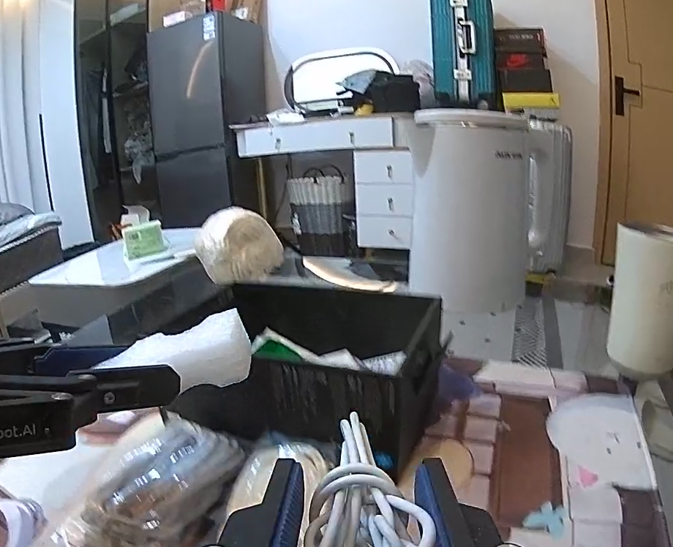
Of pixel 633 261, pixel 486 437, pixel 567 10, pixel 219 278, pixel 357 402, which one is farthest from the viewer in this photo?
pixel 567 10

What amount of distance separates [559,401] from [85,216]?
3386 millimetres

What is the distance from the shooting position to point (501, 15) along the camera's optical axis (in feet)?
6.632

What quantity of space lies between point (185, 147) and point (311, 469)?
2471 millimetres

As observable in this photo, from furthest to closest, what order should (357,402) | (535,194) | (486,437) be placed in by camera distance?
(535,194)
(486,437)
(357,402)

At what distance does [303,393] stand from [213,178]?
7.606 feet

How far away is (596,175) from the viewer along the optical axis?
6.886ft

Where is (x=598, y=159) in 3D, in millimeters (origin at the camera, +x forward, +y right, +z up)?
(2066, 1370, 675)

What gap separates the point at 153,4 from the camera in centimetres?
228.6

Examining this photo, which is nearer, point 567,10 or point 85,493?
point 85,493

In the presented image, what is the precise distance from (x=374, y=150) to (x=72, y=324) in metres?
1.502

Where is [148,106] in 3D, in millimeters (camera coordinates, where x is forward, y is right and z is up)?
(2567, -1184, 1116)

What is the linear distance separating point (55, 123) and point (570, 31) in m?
3.428

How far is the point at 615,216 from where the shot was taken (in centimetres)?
212.0

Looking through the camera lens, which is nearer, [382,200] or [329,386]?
[329,386]

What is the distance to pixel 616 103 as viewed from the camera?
193.1 cm

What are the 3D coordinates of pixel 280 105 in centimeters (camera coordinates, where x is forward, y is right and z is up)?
(265.9, -34.9, 105.9)

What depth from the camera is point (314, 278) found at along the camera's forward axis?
0.639 m

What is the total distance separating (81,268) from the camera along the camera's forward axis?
1280 millimetres

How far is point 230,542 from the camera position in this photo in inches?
3.00

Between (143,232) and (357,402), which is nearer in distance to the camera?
(357,402)

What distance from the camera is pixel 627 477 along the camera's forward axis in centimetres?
21.5

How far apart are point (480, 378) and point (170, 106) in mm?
2518
